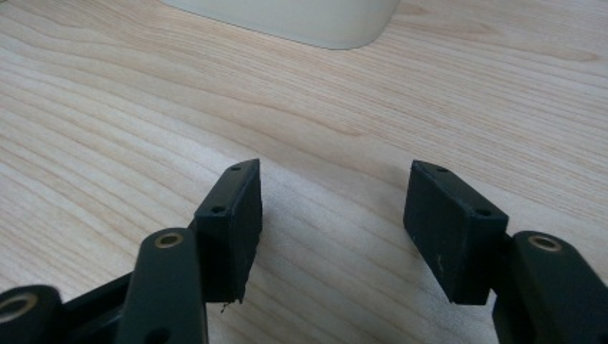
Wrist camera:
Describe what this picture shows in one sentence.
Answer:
An open black robot gripper is held over a pale wood-grain surface, with part of a smooth cream object at the top edge.
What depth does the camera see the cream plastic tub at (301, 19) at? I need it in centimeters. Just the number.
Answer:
14.5
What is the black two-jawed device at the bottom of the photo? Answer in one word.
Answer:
Gripper
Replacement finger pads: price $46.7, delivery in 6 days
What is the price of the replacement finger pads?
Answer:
The replacement finger pads cost $46.7.
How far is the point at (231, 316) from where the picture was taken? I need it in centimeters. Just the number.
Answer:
9.4
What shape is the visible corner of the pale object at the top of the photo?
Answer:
The visible corner is rounded.
